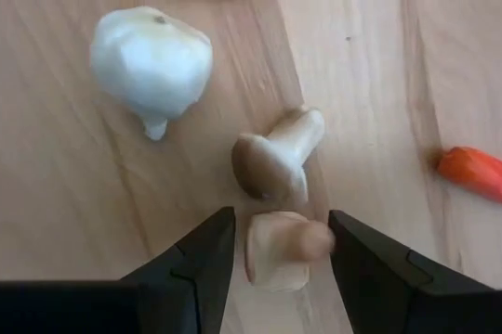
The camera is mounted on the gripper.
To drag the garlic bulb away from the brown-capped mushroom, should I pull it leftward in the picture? Yes
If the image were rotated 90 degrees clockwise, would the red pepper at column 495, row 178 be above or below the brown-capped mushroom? Below
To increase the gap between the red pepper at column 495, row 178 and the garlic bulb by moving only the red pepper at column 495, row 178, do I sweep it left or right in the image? Right
